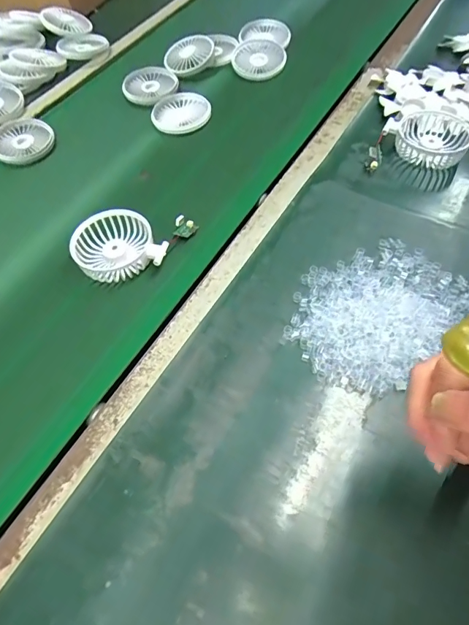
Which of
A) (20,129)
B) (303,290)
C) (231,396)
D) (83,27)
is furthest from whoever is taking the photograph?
(83,27)

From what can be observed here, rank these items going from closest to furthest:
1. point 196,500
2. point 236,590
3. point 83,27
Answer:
point 236,590 < point 196,500 < point 83,27

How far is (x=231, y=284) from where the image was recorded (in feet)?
1.468

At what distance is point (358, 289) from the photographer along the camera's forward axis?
428 mm

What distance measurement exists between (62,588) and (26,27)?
0.866 metres

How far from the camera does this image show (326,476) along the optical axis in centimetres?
34.5

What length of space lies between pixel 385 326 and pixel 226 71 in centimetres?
53.0

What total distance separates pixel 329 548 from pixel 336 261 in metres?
0.274

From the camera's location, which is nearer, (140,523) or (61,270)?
(140,523)

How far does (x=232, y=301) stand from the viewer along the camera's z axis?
432 millimetres

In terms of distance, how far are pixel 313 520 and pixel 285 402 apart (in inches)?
3.81

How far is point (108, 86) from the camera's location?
67.8cm

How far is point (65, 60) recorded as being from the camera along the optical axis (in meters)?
0.710

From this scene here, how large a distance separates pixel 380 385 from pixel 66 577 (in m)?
0.293

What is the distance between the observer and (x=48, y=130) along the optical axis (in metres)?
0.626

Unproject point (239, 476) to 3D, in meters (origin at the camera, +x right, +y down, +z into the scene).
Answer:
(0.004, 0.134, 0.346)

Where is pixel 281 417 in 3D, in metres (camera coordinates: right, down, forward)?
(0.041, 0.092, 0.371)

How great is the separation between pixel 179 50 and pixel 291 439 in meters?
0.655

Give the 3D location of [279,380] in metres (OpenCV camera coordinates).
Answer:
(0.041, 0.063, 0.391)

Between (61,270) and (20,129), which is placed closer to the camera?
(61,270)

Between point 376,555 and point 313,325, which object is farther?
point 313,325

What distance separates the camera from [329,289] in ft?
1.418

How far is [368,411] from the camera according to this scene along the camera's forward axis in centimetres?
37.1
